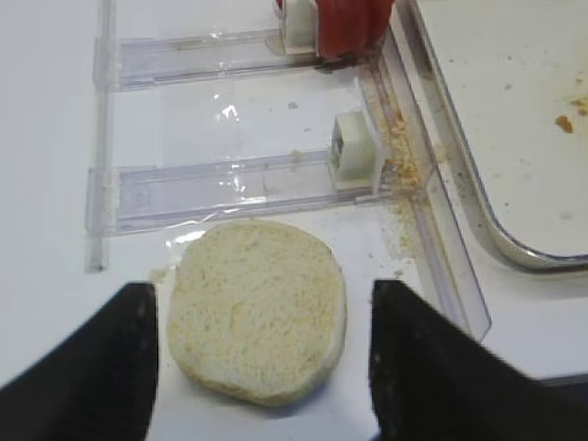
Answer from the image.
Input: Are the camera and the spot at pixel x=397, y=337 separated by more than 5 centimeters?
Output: Yes.
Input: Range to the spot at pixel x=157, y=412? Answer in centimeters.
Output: About 26.7 centimeters.
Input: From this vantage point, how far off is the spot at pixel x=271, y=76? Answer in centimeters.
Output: About 36.9 centimeters.
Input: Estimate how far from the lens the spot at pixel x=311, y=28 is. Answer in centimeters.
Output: About 35.8 centimeters.
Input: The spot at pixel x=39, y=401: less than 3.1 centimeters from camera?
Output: No.
